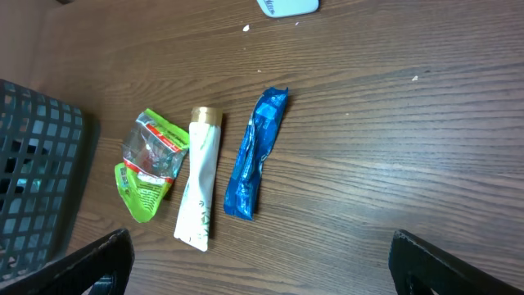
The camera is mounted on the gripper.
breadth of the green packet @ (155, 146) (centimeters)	9.7
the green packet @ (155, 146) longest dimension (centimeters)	15.3
